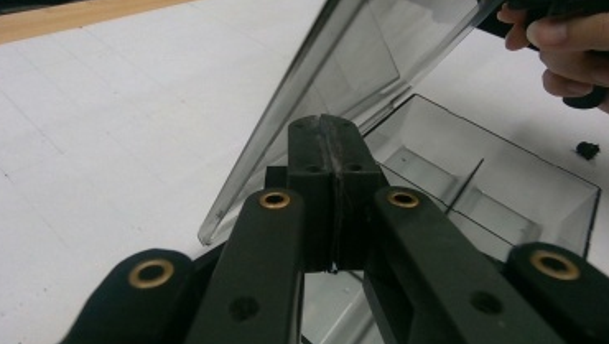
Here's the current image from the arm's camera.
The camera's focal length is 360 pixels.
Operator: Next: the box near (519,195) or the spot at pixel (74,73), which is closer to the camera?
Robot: The box near (519,195).
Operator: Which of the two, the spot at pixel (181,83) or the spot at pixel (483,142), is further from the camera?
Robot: It would be the spot at pixel (181,83).
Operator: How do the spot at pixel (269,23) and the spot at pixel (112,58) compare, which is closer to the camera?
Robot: The spot at pixel (112,58) is closer.
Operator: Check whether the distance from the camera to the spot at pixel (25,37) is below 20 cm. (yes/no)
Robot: No
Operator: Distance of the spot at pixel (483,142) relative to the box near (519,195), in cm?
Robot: roughly 4.5 cm
